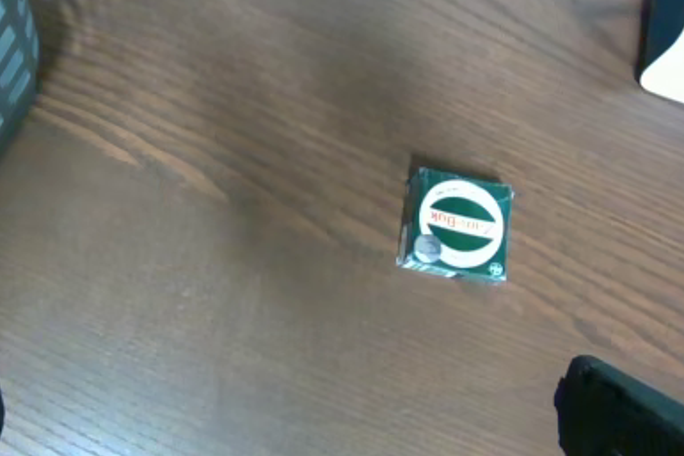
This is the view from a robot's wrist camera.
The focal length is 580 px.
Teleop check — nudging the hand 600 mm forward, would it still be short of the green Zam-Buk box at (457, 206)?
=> Nope
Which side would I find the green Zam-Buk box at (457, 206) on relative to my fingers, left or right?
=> Right
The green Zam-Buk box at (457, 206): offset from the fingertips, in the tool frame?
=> Right by 116 mm / down by 100 mm / forward by 253 mm
